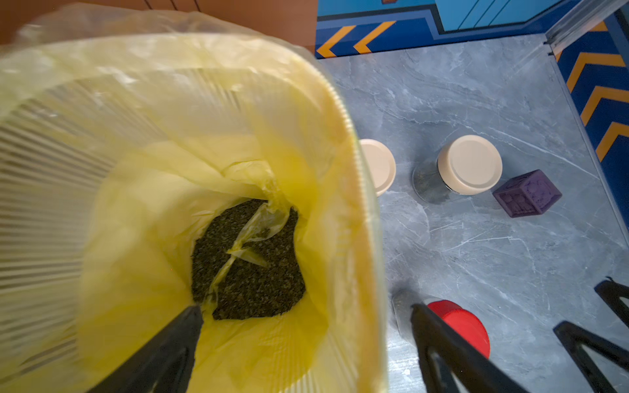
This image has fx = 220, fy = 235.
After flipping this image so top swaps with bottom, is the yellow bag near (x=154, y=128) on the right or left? left
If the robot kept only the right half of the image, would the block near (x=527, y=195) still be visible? yes
